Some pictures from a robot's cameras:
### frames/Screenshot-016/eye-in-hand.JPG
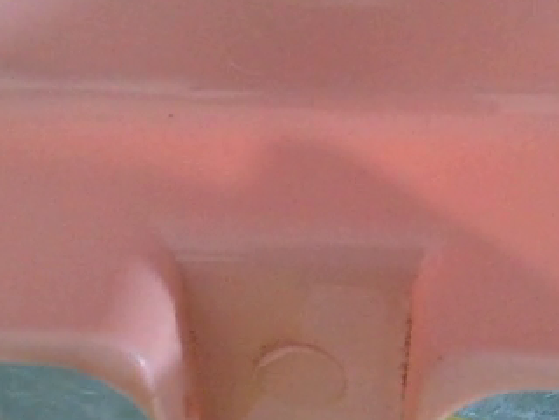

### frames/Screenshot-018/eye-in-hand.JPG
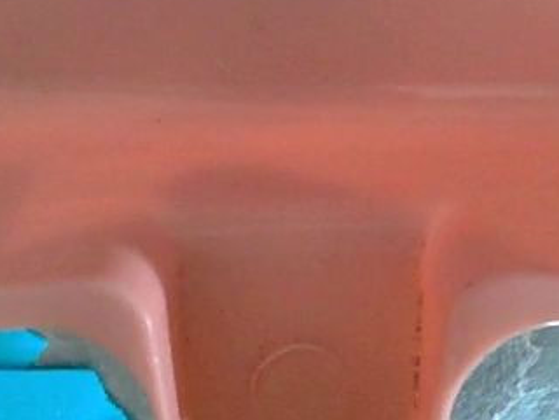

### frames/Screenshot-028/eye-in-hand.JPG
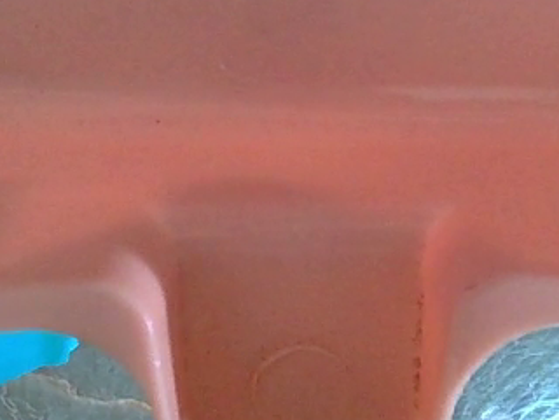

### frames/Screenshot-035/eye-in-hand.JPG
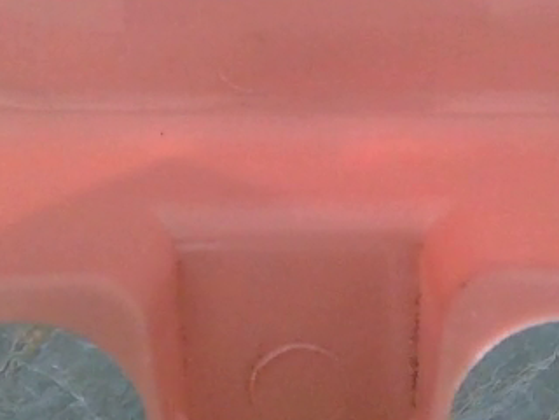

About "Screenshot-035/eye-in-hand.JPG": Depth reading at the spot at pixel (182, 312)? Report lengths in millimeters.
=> 62 mm or so.
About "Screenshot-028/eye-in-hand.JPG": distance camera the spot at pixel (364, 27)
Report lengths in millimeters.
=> Roughly 76 mm.
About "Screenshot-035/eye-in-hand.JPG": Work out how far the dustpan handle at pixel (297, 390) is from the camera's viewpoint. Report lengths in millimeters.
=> Somewhere near 65 mm.
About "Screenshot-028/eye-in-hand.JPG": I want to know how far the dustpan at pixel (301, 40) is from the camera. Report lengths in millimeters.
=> 76 mm from the camera.
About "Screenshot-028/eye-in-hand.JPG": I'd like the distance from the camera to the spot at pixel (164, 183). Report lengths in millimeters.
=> Somewhere near 65 mm.
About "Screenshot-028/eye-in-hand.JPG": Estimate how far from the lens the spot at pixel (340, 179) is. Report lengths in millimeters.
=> It's about 64 mm away.
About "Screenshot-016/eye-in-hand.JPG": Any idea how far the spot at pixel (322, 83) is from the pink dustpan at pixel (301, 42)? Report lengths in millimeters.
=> roughly 5 mm
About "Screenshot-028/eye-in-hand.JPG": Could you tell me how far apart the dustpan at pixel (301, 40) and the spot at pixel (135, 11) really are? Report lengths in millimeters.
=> They're about 19 mm apart.
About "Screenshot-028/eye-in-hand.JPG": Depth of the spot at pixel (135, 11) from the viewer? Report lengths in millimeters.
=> Close to 75 mm.
